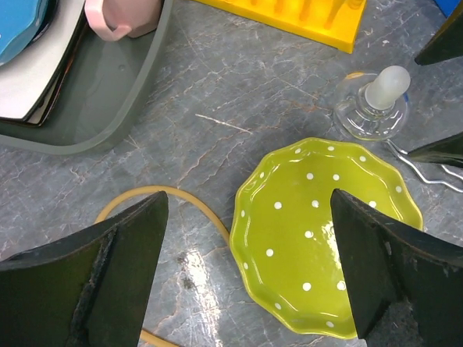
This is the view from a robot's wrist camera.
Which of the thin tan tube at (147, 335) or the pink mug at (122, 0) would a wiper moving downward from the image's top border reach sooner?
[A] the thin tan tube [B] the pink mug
[B] the pink mug
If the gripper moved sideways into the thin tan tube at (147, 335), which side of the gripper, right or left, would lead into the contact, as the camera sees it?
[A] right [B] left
[B] left
